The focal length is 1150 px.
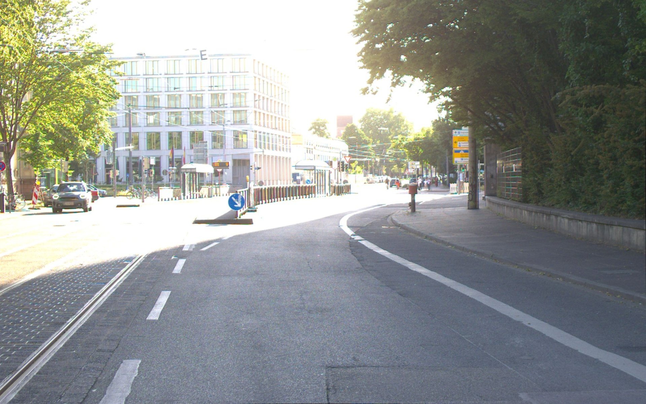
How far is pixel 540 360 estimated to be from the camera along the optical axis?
33.0 ft

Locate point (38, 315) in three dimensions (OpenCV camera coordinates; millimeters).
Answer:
(-3225, 1335, 13182)

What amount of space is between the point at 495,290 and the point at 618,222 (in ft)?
28.1

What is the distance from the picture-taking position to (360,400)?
27.0ft

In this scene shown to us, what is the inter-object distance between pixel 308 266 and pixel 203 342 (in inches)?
356

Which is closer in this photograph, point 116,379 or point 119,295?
point 116,379

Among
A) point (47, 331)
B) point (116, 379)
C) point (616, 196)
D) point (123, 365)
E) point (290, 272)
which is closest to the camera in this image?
point (116, 379)

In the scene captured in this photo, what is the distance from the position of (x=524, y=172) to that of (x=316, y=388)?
3442cm

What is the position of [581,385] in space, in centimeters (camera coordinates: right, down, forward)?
(200, 143, 883)

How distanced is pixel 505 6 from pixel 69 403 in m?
20.4

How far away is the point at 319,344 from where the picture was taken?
10812mm

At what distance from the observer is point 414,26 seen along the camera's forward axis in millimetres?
33424

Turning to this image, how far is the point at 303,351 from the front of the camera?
10486 millimetres

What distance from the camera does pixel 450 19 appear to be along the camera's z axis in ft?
113

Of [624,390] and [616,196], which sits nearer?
[624,390]

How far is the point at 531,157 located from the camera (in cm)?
3981

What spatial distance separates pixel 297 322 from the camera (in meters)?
12.4

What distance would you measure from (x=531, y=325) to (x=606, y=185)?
57.5 ft

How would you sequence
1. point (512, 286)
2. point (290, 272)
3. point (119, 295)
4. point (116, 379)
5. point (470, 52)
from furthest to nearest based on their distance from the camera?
1. point (470, 52)
2. point (290, 272)
3. point (512, 286)
4. point (119, 295)
5. point (116, 379)

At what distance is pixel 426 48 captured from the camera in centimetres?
3352

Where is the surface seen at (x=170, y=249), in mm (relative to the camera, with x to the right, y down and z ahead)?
(-3198, 1092, 24581)

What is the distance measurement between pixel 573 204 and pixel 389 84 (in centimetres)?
1335

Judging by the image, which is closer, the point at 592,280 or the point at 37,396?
the point at 37,396
